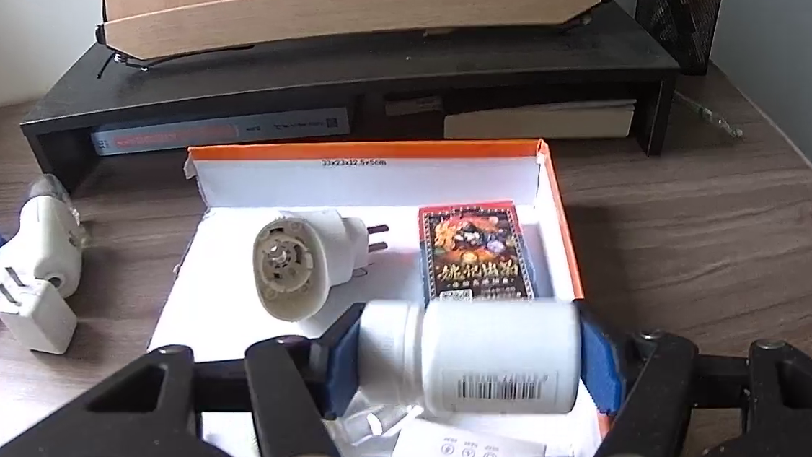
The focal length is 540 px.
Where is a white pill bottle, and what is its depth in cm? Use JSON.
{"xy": [446, 357], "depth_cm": 11.3}
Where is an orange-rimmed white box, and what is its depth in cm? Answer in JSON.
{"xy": [382, 183], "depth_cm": 32.9}
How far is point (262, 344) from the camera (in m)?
0.093
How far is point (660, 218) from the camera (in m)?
0.338
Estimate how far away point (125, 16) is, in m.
0.343
